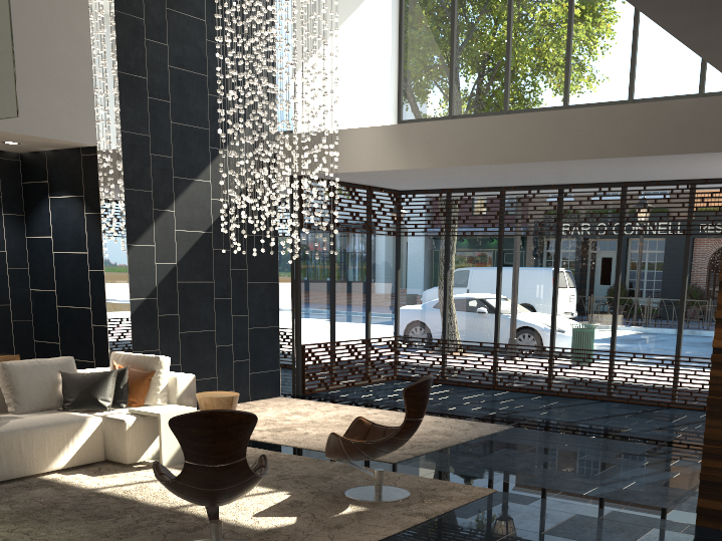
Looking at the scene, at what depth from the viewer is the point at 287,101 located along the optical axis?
30.1 feet

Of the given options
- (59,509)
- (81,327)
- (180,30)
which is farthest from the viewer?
(180,30)

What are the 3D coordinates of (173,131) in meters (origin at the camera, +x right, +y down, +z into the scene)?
(-2.00, -1.42, 10.04)

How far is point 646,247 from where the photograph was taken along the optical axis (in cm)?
1116

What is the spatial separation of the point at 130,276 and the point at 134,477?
3142 mm

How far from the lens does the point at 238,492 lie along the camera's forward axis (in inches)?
190

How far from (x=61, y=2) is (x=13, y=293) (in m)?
2.99

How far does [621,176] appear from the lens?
1067 cm

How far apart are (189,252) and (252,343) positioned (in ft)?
4.78

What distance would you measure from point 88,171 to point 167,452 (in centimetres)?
342

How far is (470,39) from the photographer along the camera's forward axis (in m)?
12.8

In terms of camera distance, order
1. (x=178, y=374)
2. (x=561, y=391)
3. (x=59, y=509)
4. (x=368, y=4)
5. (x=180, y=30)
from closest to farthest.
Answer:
(x=59, y=509) < (x=178, y=374) < (x=180, y=30) < (x=561, y=391) < (x=368, y=4)

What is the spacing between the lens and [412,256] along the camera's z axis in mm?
13288

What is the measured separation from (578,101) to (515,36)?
4.26 ft

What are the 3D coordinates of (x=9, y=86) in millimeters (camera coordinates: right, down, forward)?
(-1384, -694, 3777)

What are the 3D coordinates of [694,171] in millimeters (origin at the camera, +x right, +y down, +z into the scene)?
(3723, -1089, 9967)

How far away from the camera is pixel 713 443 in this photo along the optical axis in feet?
18.1

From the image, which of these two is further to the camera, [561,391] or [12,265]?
[561,391]

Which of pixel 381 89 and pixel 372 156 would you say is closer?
pixel 372 156

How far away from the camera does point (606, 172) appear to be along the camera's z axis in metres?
10.3

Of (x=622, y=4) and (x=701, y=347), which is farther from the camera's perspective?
(x=622, y=4)

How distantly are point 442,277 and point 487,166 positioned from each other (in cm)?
318

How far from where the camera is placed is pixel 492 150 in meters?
9.89
